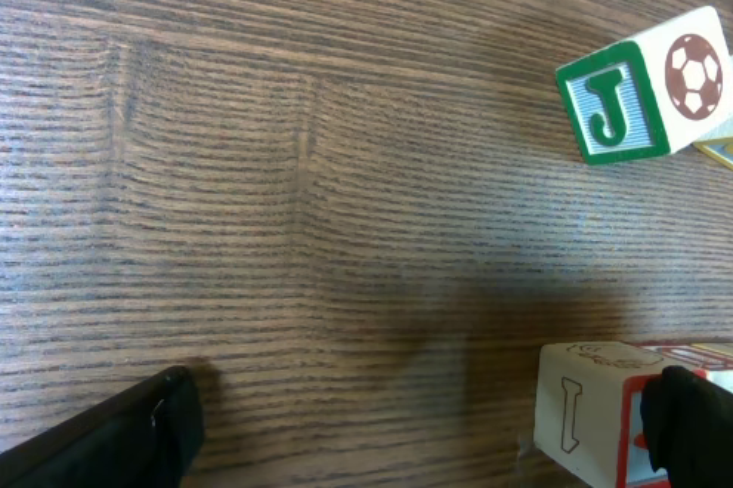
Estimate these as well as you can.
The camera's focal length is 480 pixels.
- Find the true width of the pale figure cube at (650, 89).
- 2.9 centimetres.
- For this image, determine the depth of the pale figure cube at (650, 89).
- 11.2 centimetres.
